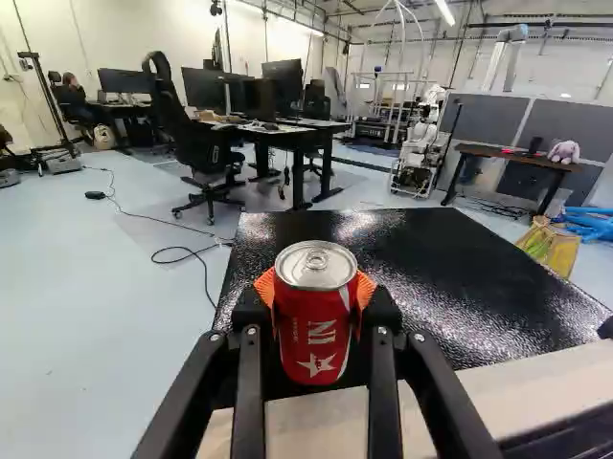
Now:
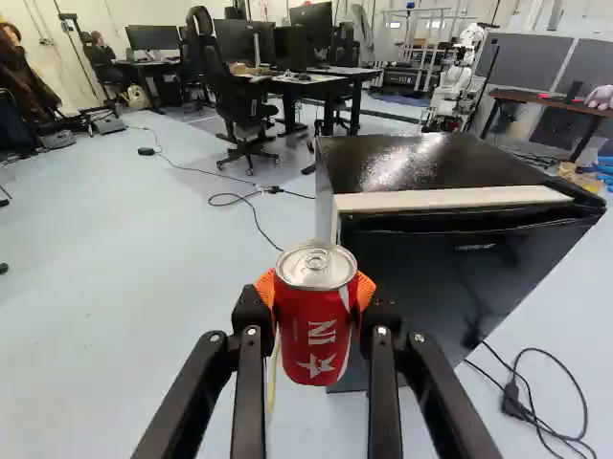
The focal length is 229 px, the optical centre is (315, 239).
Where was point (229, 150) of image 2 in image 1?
[190, 196]
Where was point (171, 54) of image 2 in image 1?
[145, 98]
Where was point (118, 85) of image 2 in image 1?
[85, 125]
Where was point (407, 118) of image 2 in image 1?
[379, 166]
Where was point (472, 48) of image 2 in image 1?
[436, 106]
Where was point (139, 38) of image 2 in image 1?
[109, 81]
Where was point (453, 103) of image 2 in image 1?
[421, 156]
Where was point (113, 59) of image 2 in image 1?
[85, 100]
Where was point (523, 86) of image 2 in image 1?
[486, 141]
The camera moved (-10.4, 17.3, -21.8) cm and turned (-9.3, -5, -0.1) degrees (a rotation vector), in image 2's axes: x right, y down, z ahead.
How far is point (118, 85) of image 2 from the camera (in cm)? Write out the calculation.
In image 1: (85, 125)
Lens distortion: too large to triangulate
Depth by eye ≈ 418.5 cm
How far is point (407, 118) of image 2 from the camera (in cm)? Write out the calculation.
In image 1: (379, 166)
Lens distortion: small
Corrected for the turn = (379, 166) rotated by (9.3, 5, 0.1) degrees = (407, 120)
Shift in y = 120 - 118 = 2 px, too small to triangulate
Depth by eye ≈ 384.3 cm
